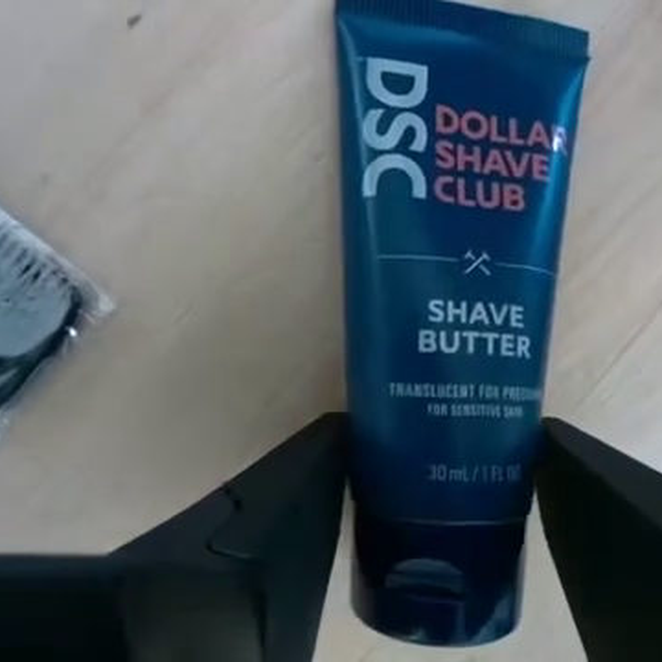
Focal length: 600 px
Prompt: How far must I translate sideways so my jaws align with the dark navy tube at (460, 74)?
Response: Right: 0.1cm.

Prompt: Teleop check: in the wrist view, should I jog up or down to line up with the dark navy tube, and how far?
Response: Up: 6.2cm.

